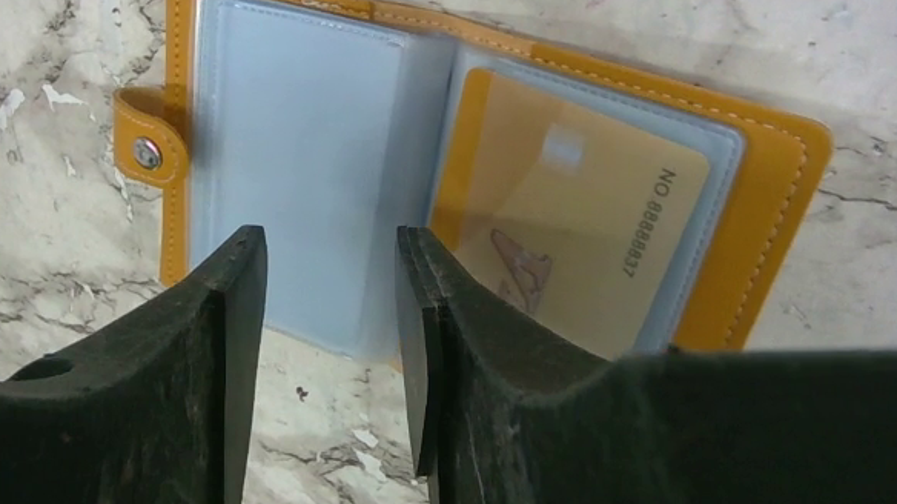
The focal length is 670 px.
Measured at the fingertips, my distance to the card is 0.05 m.
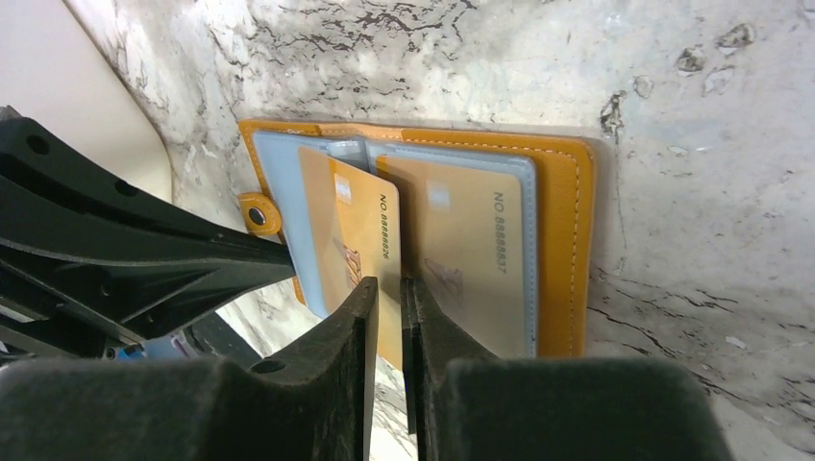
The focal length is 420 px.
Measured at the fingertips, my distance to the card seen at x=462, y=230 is 0.04 m.
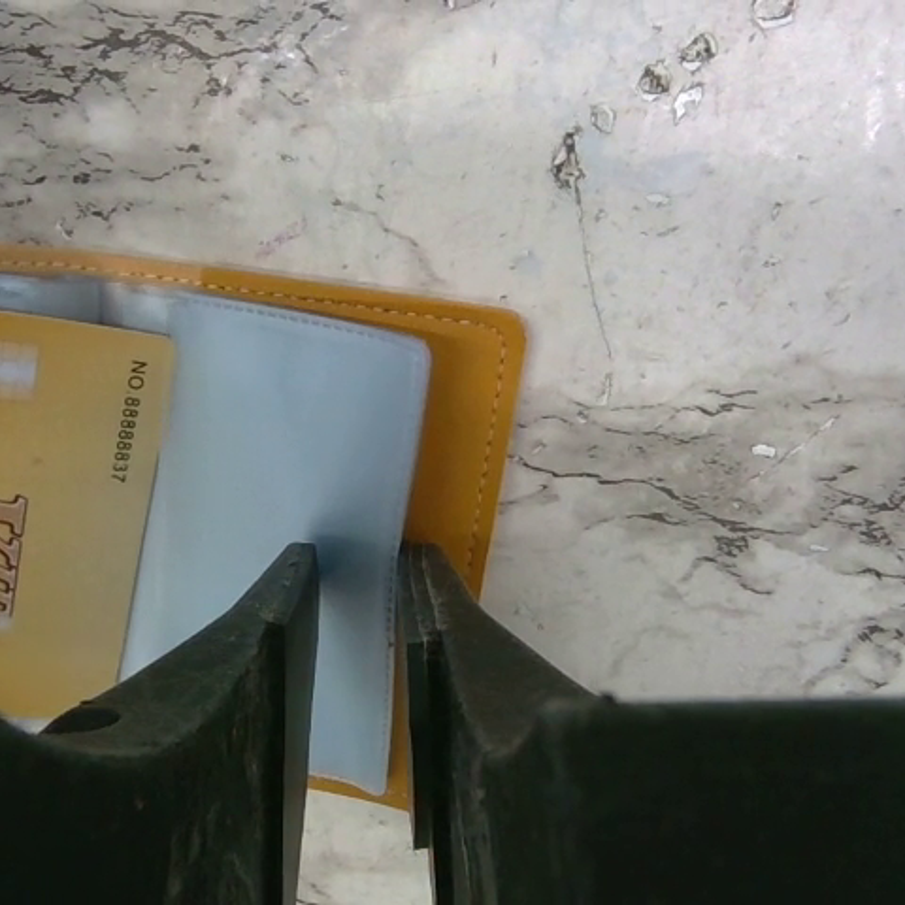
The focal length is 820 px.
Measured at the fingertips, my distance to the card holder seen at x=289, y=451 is 0.02 m.
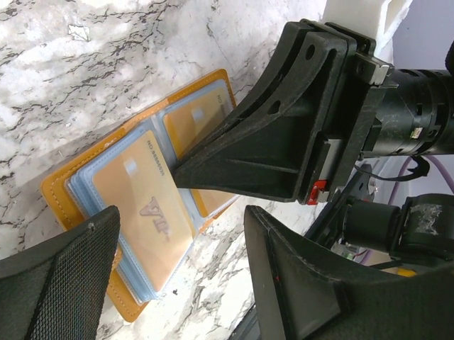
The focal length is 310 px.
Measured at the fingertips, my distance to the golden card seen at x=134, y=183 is 0.04 m.
